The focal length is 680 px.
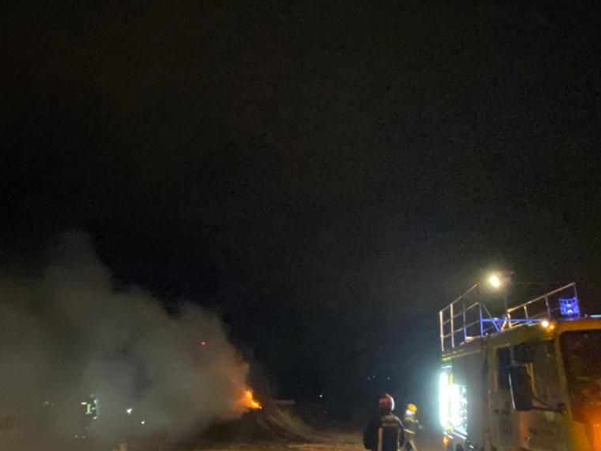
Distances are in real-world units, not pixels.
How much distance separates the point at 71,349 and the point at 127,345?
98.9 inches

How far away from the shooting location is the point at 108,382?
22053 millimetres

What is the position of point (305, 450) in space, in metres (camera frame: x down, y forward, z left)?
(5.80, 17.88, -0.23)

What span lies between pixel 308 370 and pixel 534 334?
47.2 m

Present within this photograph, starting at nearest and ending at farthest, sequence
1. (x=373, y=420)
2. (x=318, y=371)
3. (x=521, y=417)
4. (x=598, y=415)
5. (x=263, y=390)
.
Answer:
(x=598, y=415) < (x=521, y=417) < (x=373, y=420) < (x=263, y=390) < (x=318, y=371)

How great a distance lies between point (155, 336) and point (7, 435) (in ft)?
27.9

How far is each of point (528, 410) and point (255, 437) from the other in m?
15.9

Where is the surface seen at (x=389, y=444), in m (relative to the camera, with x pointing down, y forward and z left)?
(2.71, 8.44, -1.14)

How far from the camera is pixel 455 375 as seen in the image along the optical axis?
36.1 ft

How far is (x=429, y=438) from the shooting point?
20108 mm

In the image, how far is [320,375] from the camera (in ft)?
170

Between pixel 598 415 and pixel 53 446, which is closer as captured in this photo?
pixel 598 415

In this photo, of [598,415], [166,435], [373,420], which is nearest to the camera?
[598,415]

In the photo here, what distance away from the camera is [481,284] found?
37.0ft

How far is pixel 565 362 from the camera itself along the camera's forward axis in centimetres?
628

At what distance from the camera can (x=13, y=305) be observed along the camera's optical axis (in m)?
18.6

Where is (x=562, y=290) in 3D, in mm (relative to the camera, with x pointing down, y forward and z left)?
(866, 8577, -3453)

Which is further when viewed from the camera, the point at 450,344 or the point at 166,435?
the point at 166,435

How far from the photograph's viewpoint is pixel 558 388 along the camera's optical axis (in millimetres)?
6244

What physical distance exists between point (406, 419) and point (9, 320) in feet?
38.0

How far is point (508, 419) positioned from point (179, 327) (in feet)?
60.1

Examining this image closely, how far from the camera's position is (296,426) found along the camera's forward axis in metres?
24.9

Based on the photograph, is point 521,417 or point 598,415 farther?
point 521,417
